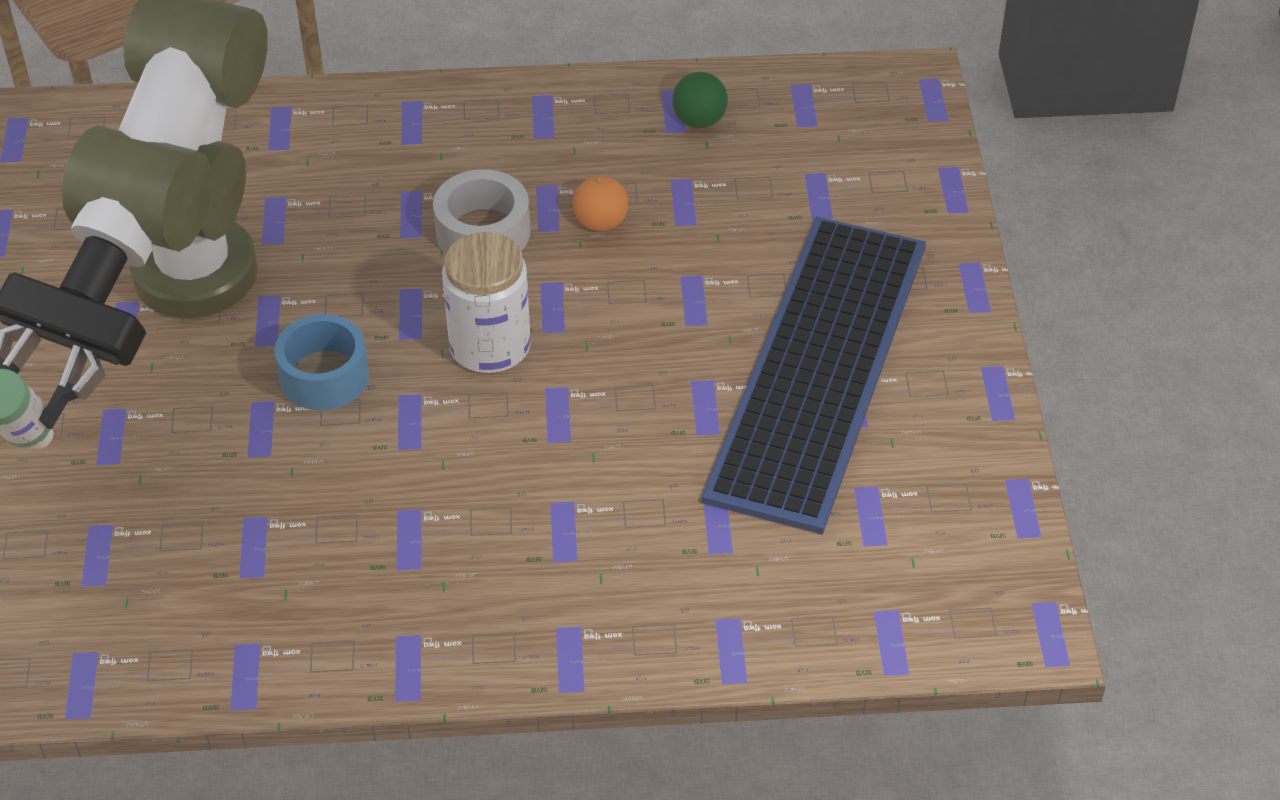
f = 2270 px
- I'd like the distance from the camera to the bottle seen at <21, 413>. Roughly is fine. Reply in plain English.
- It's 2.2 m away.
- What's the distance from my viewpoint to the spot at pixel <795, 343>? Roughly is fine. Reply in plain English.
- Roughly 2.5 m.
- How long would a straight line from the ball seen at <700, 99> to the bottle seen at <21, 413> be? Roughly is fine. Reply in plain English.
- The distance is about 0.9 m.
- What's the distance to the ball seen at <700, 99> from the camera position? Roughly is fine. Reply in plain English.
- That's 2.7 m.
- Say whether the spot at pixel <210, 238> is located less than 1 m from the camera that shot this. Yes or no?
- No.
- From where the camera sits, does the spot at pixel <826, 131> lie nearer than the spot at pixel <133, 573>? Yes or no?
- No.
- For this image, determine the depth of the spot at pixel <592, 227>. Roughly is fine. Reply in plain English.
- Looks like 2.6 m.
